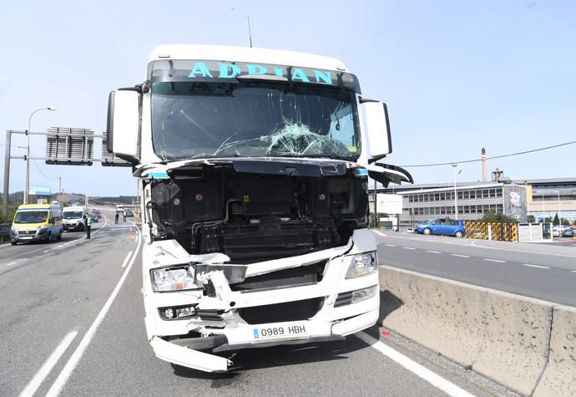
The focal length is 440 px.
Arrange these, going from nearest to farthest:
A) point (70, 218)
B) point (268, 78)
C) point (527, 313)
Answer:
point (527, 313), point (268, 78), point (70, 218)

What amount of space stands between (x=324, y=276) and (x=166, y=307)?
1513 millimetres

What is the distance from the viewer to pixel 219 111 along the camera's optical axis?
4.77m

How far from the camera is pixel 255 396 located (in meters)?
3.69

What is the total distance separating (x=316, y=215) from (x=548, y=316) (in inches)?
91.6

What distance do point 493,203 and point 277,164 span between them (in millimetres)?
73570

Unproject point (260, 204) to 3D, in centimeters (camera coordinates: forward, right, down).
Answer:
(457, -28, 6)

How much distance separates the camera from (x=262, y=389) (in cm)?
383

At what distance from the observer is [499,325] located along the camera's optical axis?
3.80 meters

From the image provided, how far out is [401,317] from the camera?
18.0 ft

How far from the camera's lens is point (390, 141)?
17.4ft

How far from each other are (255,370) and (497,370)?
2205 millimetres

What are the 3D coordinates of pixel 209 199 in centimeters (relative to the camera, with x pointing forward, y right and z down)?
(445, -81, 1)

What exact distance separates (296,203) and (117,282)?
7471 millimetres

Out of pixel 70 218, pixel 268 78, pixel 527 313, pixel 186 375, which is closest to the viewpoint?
pixel 527 313

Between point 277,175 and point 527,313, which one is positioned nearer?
point 527,313

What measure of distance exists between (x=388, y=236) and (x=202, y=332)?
105 ft

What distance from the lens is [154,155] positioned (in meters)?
4.42

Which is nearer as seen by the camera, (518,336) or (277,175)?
(518,336)

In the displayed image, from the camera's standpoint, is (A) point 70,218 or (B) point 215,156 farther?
(A) point 70,218

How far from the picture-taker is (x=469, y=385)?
12.2 feet

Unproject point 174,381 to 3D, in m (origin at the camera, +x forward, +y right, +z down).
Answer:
(4.10, -1.07, 1.72)

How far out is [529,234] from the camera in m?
38.9
